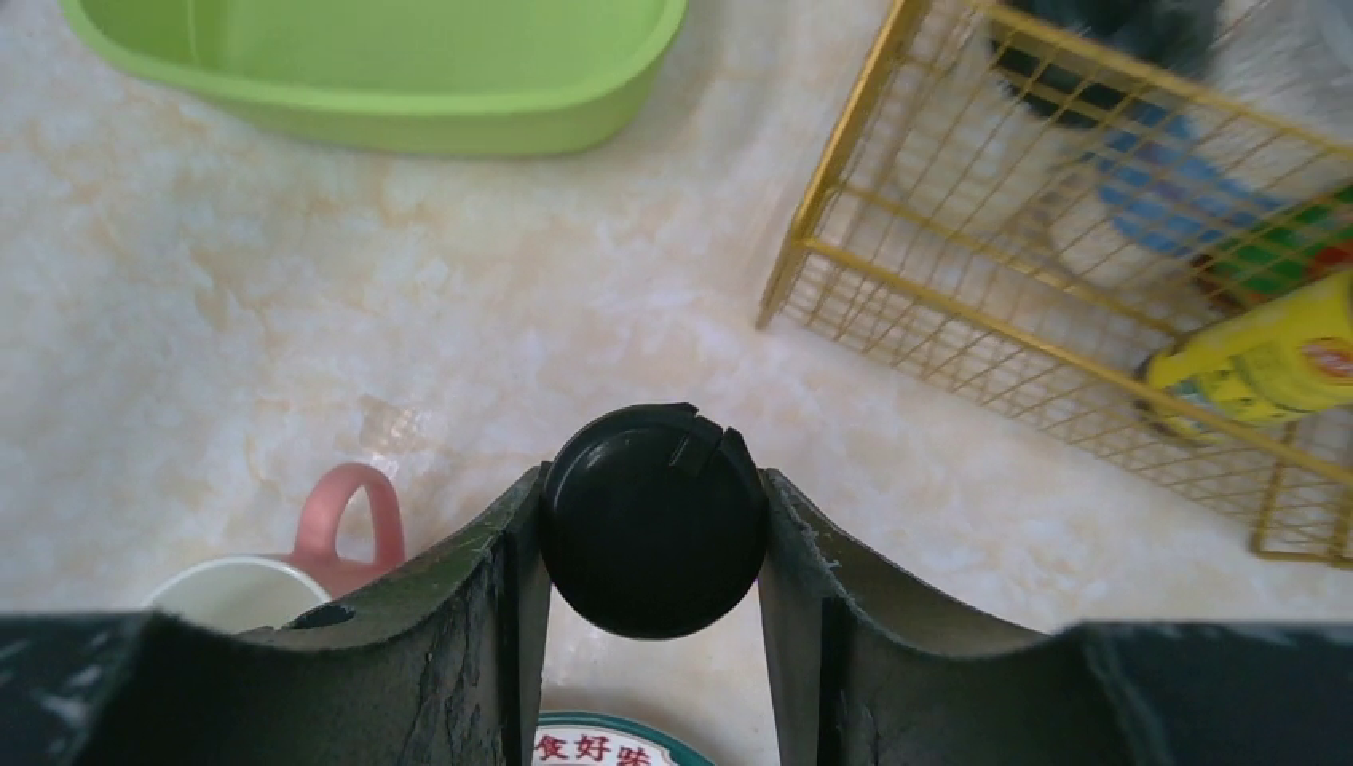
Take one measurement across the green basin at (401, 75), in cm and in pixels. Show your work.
Real size ≈ 21.3 cm
Opposite edges: (142, 77), (653, 77)
Size in pixels = 653 - 142 = 511 px
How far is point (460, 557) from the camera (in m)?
0.093
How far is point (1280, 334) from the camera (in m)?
0.219
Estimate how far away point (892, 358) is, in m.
0.336
